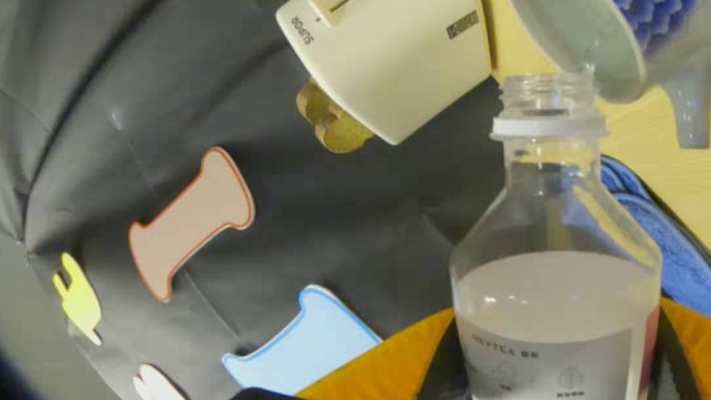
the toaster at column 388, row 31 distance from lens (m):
0.308
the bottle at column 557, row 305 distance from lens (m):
0.096
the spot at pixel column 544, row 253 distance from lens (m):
0.101
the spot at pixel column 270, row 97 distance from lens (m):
0.605
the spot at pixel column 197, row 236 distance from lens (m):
0.664
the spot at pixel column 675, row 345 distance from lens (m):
0.093
